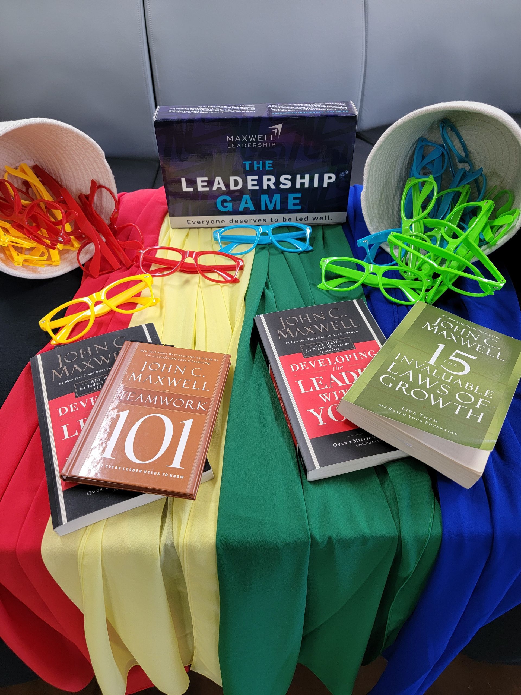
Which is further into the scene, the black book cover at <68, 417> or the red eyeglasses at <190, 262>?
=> the red eyeglasses
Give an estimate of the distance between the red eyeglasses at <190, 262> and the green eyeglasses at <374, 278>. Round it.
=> 0.24m
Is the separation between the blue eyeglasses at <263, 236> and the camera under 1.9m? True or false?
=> true
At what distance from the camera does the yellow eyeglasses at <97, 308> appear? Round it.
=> 0.71m
